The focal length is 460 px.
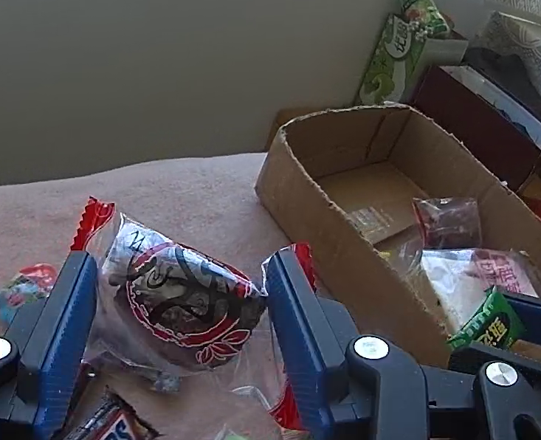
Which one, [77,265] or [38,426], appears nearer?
[38,426]

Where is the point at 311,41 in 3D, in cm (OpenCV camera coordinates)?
(9.0, -34.6, 84.8)

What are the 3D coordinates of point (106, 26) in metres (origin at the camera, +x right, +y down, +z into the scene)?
(-0.241, -0.288, 0.603)

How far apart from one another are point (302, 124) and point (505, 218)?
190 millimetres

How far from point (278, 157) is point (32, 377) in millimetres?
243

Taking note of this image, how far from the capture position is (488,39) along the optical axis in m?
1.130

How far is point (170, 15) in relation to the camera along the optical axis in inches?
25.50

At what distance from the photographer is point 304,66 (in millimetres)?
884

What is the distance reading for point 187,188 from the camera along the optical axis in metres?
0.328

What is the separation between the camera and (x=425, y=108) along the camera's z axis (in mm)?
940

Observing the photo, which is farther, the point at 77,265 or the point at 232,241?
the point at 232,241

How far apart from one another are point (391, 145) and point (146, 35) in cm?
44.7

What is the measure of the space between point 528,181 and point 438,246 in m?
0.683

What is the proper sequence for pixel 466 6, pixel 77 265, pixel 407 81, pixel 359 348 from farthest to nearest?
pixel 466 6 → pixel 407 81 → pixel 77 265 → pixel 359 348

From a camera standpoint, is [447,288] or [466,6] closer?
[447,288]

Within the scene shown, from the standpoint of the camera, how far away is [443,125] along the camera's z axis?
91.5cm

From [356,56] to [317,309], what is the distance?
946mm

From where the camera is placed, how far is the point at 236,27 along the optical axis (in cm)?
73.1

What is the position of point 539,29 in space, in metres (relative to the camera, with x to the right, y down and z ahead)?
(0.863, -0.523, 1.133)

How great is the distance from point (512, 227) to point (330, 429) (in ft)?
1.073

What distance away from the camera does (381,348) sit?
8.7 centimetres

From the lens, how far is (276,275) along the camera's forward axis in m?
0.114

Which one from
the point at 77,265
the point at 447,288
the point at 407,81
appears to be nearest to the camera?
the point at 77,265
